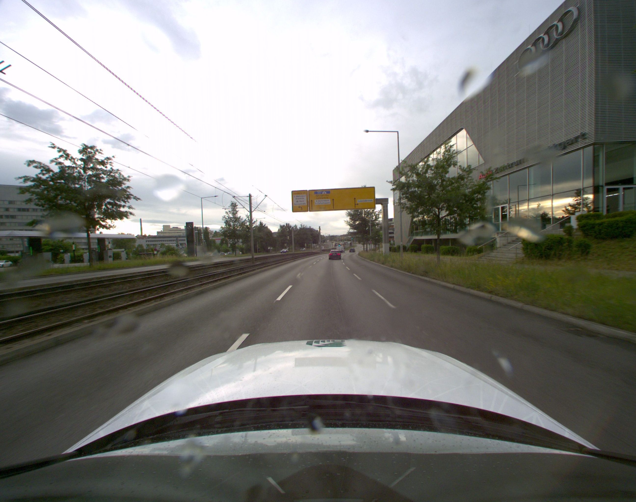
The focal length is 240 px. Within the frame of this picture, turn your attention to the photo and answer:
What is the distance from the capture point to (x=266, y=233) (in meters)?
77.8

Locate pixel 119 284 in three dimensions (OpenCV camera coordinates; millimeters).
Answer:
(-8909, 1537, 10461)

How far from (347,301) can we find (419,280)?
6059mm

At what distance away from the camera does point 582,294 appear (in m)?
5.43

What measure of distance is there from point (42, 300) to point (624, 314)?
14.3m

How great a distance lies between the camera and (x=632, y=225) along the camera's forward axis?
11.4 metres

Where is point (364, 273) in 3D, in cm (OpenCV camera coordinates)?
(271, 150, 1533)

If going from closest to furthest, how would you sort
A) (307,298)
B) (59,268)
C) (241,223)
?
(307,298) < (59,268) < (241,223)

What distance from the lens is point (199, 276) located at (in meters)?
14.7

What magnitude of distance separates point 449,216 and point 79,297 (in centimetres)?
1639

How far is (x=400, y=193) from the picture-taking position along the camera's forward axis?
14.1 meters

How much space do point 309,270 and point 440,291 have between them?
10372mm

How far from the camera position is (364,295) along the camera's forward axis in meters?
7.94

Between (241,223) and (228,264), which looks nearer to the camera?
(228,264)

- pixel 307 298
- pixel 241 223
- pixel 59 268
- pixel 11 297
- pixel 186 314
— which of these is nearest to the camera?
pixel 186 314

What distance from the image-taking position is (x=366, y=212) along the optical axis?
46.3 m

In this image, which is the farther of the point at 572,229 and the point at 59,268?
the point at 59,268

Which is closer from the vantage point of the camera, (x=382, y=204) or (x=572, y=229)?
(x=572, y=229)

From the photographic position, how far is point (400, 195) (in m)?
14.2

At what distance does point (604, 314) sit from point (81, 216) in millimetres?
31603

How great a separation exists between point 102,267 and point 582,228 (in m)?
38.1

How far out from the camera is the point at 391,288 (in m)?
9.41

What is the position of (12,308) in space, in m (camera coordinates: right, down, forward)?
(-8.20, 1.54, 6.29)
